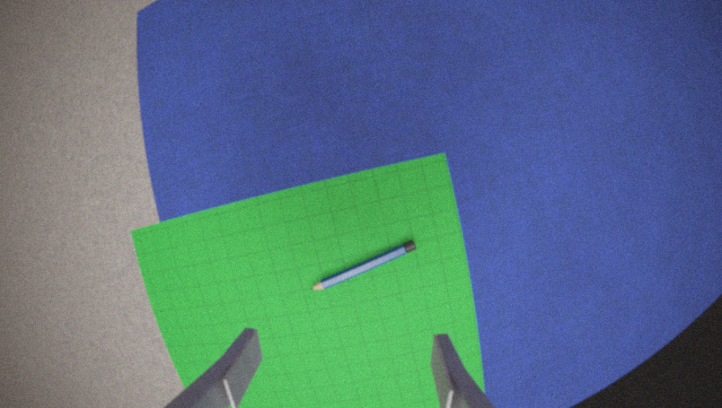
Prompt: Is it more than 10 cm from the camera to the spot at pixel [488, 293]?
A. No B. Yes
Response: B. Yes

Prompt: I want to know how far the pencil @ [365, 265] is from the camera.
A. 12 cm B. 23 cm
Response: B. 23 cm

Prompt: Please tell me the depth of the spot at pixel [458, 320] as seen from the camera.
A. 16 cm B. 24 cm C. 7 cm D. 11 cm
Response: B. 24 cm

Prompt: Give the depth of the spot at pixel [313, 350] relative to the camera.
A. 24 cm B. 40 cm
Response: A. 24 cm

Prompt: How far back from the lens is the spot at pixel [630, 400]?
A. 28 cm B. 56 cm C. 39 cm
Response: C. 39 cm

